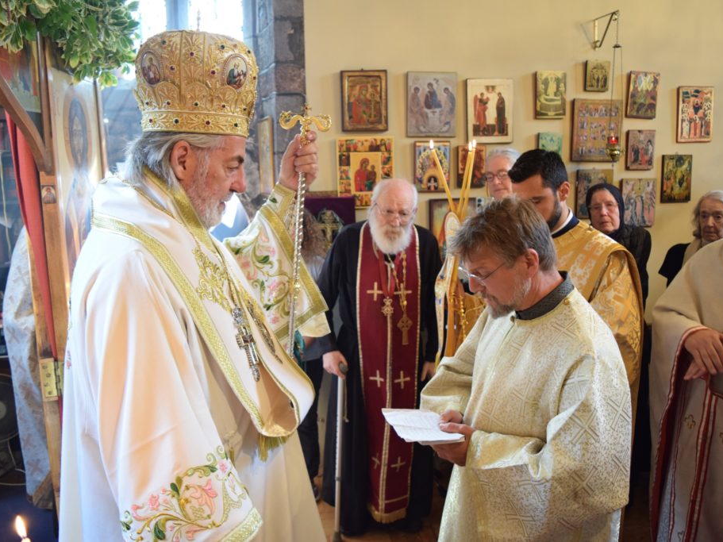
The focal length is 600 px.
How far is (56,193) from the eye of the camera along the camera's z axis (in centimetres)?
273

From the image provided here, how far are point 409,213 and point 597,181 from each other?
2.52 meters

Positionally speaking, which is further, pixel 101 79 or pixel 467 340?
pixel 101 79

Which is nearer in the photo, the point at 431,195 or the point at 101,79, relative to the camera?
the point at 101,79

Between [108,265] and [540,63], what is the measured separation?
4.53 metres

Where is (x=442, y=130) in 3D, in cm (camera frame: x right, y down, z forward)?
(66, -114, 490)

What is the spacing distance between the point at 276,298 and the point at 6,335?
101 inches

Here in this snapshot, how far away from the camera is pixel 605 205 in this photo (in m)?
4.21

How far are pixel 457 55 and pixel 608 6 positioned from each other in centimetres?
142

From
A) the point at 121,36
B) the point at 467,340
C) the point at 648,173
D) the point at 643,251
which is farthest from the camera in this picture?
the point at 648,173

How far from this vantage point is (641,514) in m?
3.69

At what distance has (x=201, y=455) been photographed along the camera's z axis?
132 cm

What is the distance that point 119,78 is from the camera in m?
5.77

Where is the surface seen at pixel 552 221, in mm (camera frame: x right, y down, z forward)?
(908, -234, 2858)

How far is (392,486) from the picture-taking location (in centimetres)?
359

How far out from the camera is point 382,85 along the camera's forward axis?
15.5 feet

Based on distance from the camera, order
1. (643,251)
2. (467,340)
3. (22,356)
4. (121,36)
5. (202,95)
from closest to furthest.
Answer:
(202,95) → (467,340) → (121,36) → (22,356) → (643,251)

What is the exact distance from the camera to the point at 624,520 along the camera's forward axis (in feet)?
11.8

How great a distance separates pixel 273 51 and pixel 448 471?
3.42m

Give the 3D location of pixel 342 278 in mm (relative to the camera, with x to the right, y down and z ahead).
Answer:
(-119, 45, 3764)

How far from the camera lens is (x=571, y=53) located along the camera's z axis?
5084 millimetres

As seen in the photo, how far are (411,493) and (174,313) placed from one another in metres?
2.62

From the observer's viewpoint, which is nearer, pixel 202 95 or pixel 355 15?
pixel 202 95
